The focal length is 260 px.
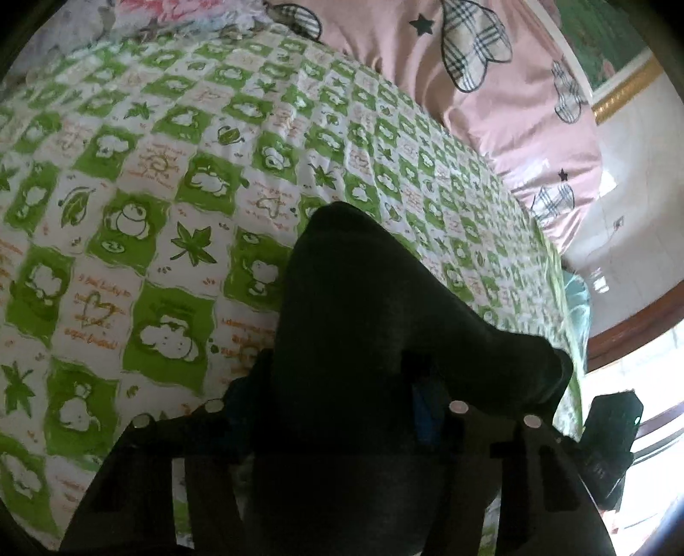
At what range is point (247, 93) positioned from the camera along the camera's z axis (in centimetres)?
18.2

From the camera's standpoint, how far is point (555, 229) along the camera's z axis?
2.096 feet

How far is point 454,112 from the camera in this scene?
0.379m

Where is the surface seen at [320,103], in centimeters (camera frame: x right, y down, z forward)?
(-1.7, -19.7, 23.4)

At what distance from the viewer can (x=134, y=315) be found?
92 millimetres

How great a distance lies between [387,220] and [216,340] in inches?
6.64

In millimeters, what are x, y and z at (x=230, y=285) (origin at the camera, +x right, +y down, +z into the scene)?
(-54, -1, 126)

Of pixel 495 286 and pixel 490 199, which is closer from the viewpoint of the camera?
pixel 495 286

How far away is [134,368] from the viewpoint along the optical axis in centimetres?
8.3

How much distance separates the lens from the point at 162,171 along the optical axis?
0.398 feet

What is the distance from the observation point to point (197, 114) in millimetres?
147

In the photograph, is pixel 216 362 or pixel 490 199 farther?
pixel 490 199

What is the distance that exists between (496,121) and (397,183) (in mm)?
376

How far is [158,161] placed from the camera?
121 mm

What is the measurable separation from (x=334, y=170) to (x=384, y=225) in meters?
0.063

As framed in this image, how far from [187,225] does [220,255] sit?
0.085ft

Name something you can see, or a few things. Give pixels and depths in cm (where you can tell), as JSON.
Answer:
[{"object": "black pants", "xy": [376, 324]}, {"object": "green checked bedsheet", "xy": [141, 239], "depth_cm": 10.5}]

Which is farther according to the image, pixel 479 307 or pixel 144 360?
pixel 479 307
